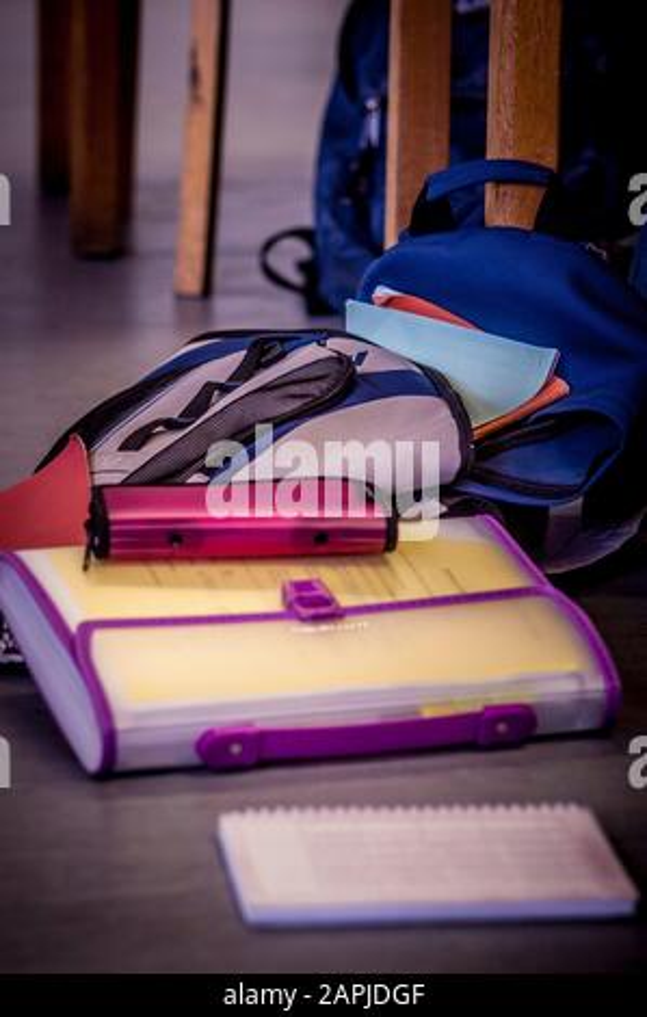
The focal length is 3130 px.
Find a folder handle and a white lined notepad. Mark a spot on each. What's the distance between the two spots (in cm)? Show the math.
Folder handle: at (364, 738), depth ≈ 189.1 cm
White lined notepad: at (423, 866), depth ≈ 174.8 cm
Difference across the image ≈ 6.8 cm
Depth difference = 189.1 − 174.8 = 14.3 cm
Distance = √(difference across the image² + depth difference²) = √(6.8² + 14.3²) = 15.8 cm
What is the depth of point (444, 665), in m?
1.91
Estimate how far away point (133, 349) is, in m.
2.92
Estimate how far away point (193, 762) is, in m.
1.88
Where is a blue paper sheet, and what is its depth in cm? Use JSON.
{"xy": [459, 358], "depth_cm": 226.8}
